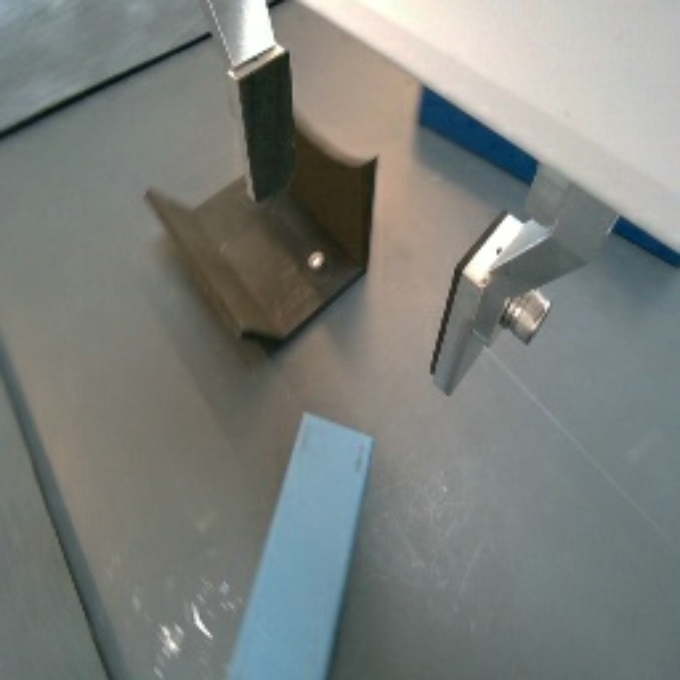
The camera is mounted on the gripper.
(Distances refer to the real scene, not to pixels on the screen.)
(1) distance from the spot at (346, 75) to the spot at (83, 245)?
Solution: About 27.1 cm
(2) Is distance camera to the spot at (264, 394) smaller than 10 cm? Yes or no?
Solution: No
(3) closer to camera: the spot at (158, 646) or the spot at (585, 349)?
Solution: The spot at (158, 646)
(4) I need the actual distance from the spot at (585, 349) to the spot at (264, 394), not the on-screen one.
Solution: About 21.4 cm
